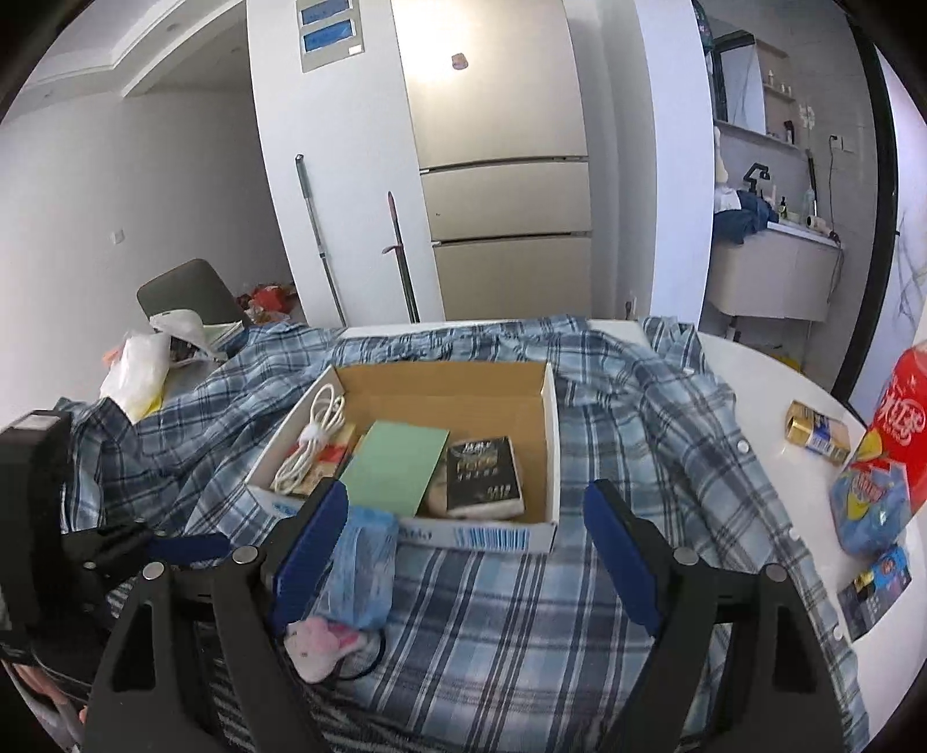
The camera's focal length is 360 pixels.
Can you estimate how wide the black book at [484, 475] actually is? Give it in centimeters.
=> About 5.1 cm.
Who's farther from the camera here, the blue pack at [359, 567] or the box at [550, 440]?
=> The box is further.
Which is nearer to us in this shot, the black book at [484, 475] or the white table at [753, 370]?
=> The black book is nearer the lens.
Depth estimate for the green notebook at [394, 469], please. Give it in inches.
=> That's 10.6 in.
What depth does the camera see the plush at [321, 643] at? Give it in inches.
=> About 6.2 in from the camera.
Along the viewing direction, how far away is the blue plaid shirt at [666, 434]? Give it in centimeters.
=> That's 25.7 cm.
